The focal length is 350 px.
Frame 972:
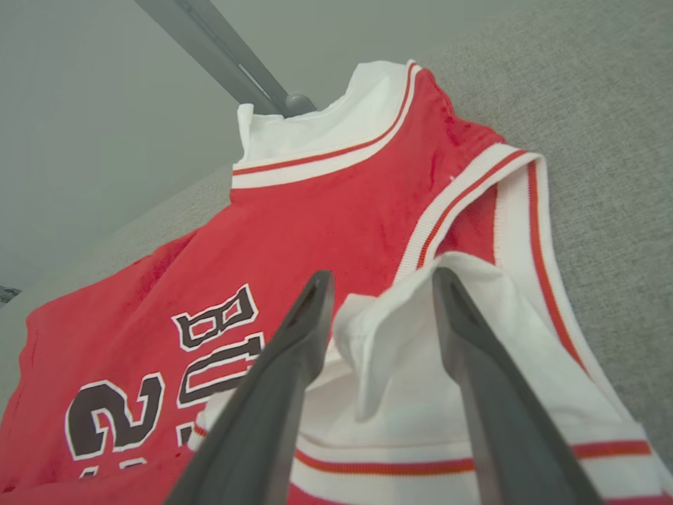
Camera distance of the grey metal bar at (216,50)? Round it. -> 51cm.
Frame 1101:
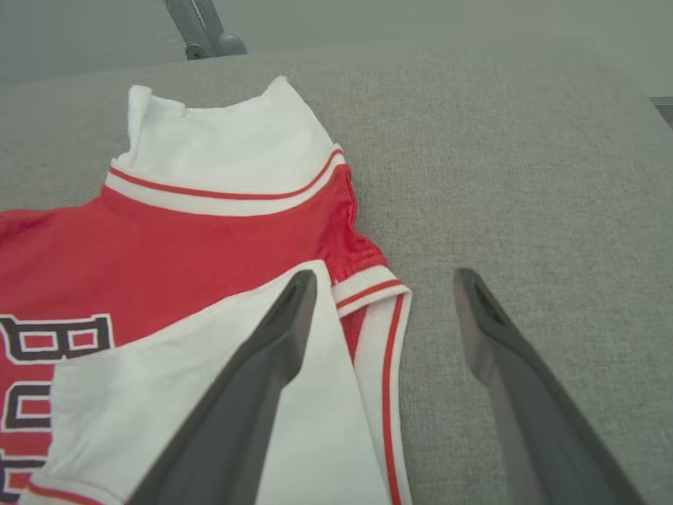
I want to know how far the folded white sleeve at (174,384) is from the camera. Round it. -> 17cm.
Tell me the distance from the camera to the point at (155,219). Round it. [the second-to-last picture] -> 34cm.
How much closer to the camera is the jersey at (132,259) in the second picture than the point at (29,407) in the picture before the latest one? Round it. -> 7cm.
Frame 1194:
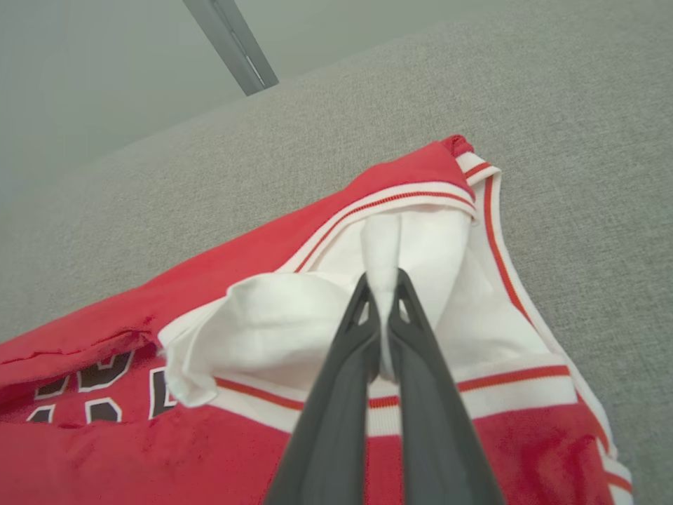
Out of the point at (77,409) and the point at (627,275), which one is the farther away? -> The point at (77,409).
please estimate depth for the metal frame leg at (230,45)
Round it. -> 63cm.
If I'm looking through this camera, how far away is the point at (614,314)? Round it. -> 13cm.
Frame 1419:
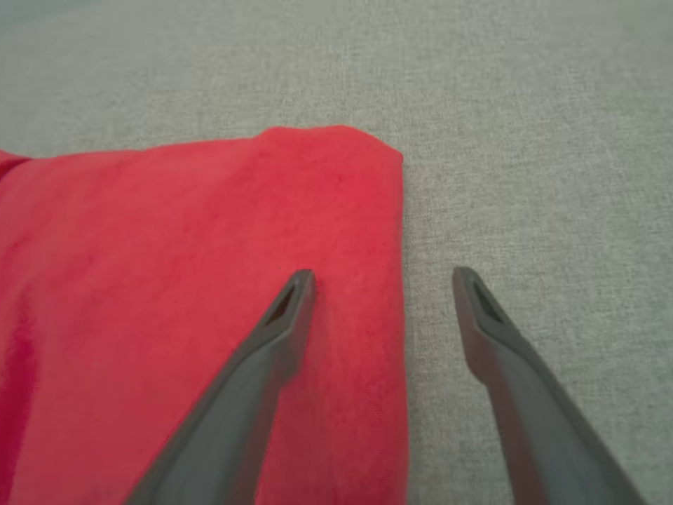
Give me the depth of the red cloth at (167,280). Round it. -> 11cm.
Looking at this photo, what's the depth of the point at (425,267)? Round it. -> 13cm.
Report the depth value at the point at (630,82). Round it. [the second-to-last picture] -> 19cm.
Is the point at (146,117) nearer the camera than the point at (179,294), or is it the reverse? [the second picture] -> The point at (179,294).
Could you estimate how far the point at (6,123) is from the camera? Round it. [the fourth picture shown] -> 23cm.
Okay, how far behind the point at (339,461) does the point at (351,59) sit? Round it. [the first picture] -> 41cm.
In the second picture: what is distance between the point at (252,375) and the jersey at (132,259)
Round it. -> 17cm.
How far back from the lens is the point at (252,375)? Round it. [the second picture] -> 7cm.
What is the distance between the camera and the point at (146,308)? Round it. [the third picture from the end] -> 19cm.
